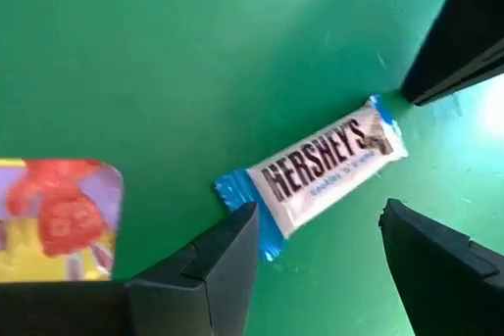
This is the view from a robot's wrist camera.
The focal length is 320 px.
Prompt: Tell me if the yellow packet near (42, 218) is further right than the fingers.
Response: No

